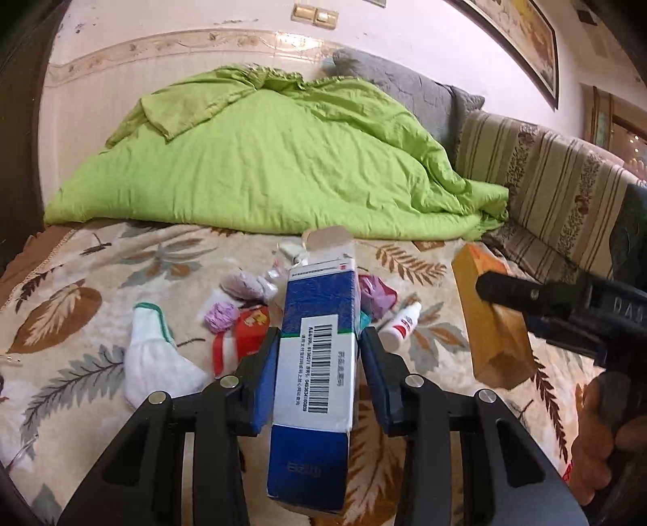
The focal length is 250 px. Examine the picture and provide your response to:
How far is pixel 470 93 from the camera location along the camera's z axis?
878mm

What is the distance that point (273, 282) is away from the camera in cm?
28.6

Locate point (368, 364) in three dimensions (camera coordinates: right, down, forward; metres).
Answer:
(0.019, 0.038, 0.094)

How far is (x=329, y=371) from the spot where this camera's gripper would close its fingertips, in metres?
0.041

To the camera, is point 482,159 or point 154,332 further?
point 482,159

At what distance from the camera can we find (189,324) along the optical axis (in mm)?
222

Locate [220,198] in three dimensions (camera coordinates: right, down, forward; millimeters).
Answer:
(-189, -132, 421)

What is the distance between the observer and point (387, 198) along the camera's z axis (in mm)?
599

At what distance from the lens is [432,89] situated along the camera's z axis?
28.03 inches

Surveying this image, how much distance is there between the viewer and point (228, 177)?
43.0cm

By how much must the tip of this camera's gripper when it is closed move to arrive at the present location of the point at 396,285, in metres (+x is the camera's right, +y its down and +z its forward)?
(0.119, -0.009, 0.256)

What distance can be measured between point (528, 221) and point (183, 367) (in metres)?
0.919

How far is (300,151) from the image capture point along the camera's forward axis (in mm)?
519

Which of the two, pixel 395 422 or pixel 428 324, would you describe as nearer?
pixel 395 422

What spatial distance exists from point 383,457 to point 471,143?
37.71 inches

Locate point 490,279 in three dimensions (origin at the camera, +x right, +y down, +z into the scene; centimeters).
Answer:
(9.7, 0.6, 12.0)

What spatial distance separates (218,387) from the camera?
7.3 centimetres

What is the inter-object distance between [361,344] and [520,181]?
2.814 feet

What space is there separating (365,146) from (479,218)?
41.8cm

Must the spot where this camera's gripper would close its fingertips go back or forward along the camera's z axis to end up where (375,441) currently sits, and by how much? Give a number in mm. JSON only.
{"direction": "forward", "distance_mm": 34}

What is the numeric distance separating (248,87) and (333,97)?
0.283 meters

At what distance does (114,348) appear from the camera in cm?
17.7

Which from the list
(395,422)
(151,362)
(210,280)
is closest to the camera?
(395,422)

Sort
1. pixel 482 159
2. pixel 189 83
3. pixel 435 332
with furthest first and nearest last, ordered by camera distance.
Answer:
pixel 482 159, pixel 189 83, pixel 435 332

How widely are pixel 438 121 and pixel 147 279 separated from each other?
1052 mm

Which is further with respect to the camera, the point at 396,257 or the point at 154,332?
the point at 396,257

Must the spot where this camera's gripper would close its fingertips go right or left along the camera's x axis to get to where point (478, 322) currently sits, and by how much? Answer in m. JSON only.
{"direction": "right", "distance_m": 0.093}
